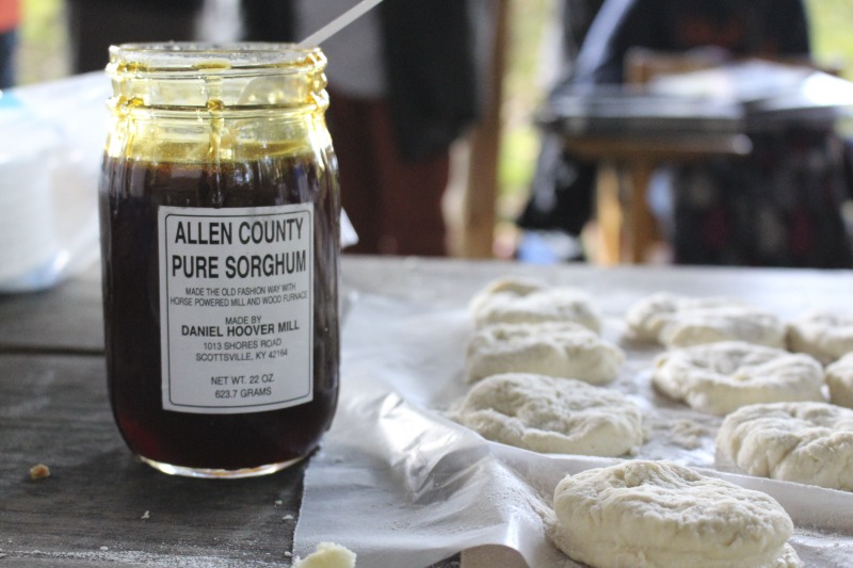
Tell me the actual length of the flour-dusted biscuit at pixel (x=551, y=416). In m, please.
Roughly 0.063 m

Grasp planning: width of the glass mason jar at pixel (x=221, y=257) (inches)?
Roughly 2.9 in

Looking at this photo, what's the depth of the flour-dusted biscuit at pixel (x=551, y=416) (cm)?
Roughly 53.2 cm

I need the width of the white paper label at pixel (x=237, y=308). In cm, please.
Roughly 4.8 cm

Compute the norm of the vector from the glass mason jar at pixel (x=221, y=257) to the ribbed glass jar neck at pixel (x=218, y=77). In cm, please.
Roughly 5.6 cm

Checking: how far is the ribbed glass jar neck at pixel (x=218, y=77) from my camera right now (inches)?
Roughly 18.7 in

